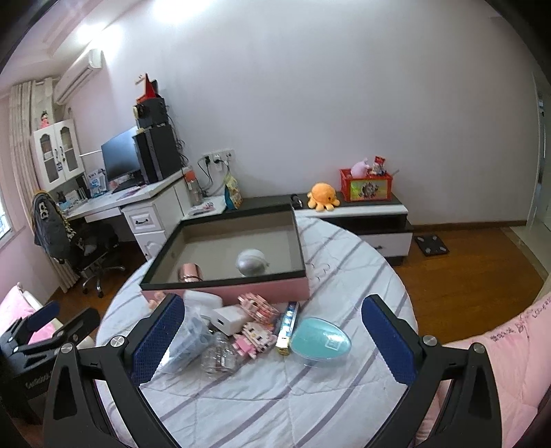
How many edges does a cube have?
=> Twelve edges
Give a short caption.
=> Small objects on a white table
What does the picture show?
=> A white table in a bright room holds a dark-rimmed tray and a cluster of small objects, with black gripper parts in the foreground.
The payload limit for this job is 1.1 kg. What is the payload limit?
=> The payload limit is 1.1 kg.
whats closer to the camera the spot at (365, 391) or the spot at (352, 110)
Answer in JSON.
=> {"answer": "spot at (365, 391)"}
